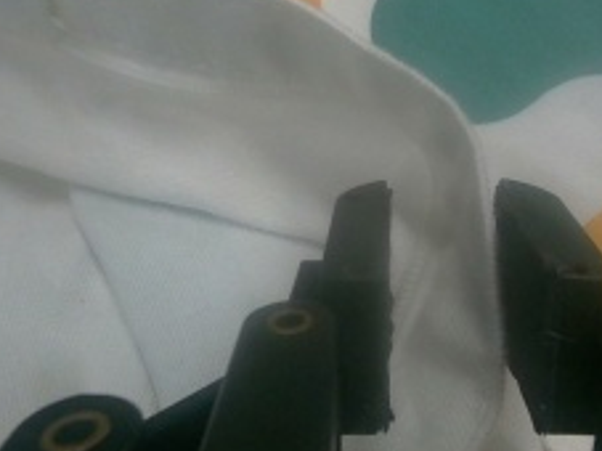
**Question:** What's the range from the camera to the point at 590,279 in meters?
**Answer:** 0.07

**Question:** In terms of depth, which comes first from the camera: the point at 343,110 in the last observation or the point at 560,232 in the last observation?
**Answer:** point at 560,232 in the last observation

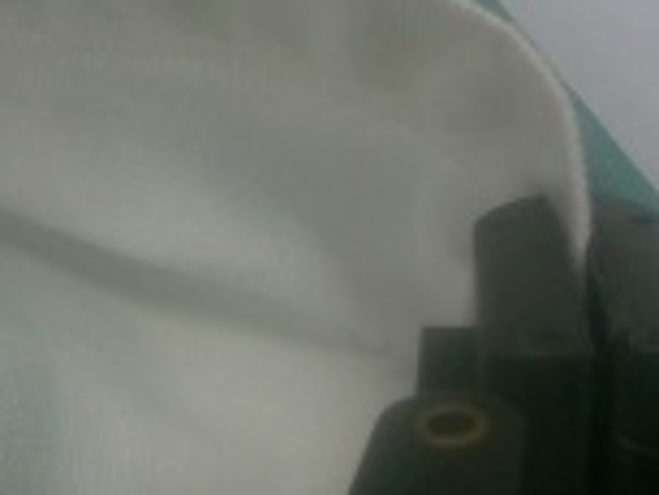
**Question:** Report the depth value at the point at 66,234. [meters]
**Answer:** 0.14

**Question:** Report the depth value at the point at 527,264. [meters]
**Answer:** 0.09

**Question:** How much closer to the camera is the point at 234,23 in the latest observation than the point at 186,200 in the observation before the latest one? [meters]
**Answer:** 0.03

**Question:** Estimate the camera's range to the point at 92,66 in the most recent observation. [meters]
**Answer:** 0.13

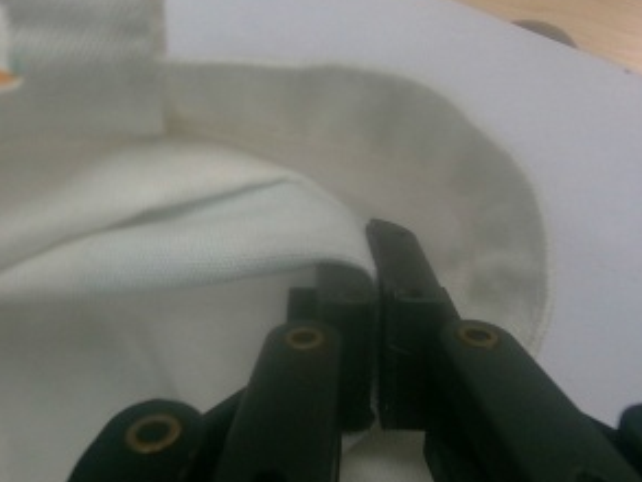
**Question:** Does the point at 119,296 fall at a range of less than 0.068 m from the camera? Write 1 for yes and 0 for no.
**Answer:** 0

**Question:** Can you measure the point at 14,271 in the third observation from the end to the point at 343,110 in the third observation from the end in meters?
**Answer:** 0.08

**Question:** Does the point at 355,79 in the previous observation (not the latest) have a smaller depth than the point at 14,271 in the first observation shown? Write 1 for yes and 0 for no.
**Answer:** 1

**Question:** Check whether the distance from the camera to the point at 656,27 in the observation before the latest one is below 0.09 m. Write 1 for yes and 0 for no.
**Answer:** 0

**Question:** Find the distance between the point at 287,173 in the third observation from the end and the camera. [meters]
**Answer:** 0.15

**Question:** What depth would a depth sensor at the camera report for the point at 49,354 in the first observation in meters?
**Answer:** 0.13

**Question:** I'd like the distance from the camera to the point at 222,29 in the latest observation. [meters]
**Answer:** 0.27

